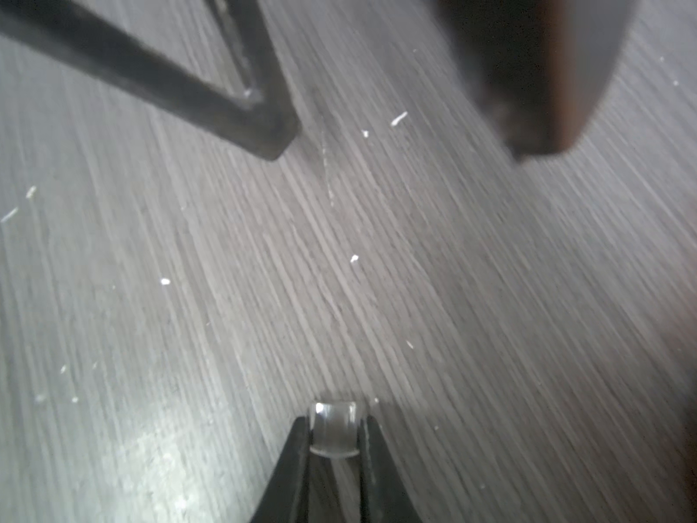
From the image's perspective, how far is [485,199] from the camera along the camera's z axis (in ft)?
0.42

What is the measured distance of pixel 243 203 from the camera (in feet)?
0.39

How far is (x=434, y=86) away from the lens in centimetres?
14.4

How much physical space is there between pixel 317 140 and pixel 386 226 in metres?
0.05

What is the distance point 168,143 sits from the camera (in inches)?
4.94

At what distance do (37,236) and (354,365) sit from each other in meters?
0.13

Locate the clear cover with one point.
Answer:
(333, 430)

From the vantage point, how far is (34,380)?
3.77 inches

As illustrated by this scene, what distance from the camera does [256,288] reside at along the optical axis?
0.360ft

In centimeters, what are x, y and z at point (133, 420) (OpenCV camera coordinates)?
(-7.2, 4.9, 9.4)

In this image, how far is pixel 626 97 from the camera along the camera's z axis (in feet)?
0.49

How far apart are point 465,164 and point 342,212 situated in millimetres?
59

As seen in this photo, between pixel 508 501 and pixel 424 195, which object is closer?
pixel 508 501

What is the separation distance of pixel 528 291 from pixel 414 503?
8.2cm

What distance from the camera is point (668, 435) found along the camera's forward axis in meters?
0.10

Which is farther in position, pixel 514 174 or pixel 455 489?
pixel 514 174

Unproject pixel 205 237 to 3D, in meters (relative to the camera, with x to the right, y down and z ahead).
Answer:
(-0.057, -0.009, 0.114)
